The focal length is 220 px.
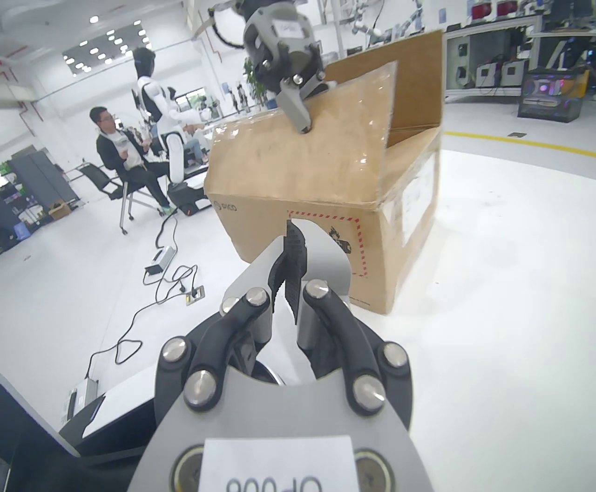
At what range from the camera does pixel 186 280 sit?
1.56m

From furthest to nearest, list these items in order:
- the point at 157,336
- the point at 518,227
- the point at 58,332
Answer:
the point at 58,332 > the point at 157,336 > the point at 518,227

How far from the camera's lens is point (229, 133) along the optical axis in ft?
1.15

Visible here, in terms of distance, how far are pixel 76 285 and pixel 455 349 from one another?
2818mm

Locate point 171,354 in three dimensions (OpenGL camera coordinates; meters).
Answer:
(-0.035, -0.033, -0.066)

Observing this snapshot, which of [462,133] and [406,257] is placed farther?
[462,133]

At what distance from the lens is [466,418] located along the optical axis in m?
0.18

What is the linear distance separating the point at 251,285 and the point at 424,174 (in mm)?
293

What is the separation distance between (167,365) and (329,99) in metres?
0.27

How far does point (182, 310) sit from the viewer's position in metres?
1.33

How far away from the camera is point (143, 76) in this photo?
1933 mm

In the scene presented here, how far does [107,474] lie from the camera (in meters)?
0.43

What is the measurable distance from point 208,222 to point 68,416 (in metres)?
1.62

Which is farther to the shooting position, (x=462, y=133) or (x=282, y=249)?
(x=462, y=133)

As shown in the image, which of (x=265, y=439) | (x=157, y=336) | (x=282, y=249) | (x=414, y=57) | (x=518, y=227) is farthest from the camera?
(x=157, y=336)

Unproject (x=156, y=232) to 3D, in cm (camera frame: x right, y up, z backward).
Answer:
(-142.1, 11.5, -240.0)

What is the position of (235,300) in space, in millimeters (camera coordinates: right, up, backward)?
(-20, -22, -86)

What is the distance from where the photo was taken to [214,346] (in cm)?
6.7

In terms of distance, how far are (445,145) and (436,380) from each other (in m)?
2.57

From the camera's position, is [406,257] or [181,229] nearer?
[406,257]

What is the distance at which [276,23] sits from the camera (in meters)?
0.21

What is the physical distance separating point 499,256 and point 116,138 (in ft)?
10.69

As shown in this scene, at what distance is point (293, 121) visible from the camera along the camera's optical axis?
0.24 meters
